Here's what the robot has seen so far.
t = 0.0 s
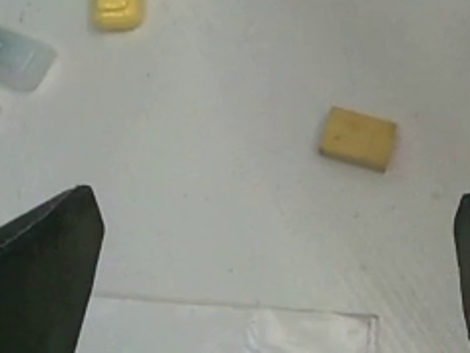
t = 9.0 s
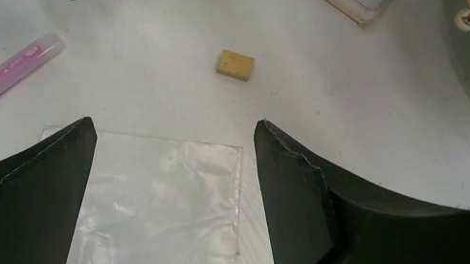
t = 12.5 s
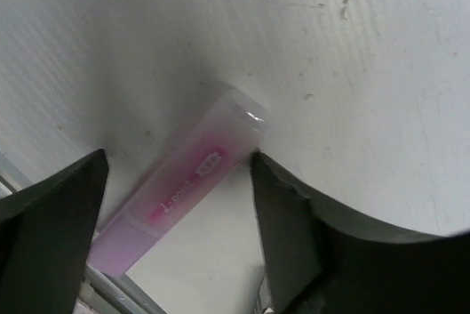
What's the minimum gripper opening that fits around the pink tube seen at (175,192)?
approximately 1.0 in
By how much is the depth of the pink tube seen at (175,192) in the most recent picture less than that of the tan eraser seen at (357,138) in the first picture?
8.4 in
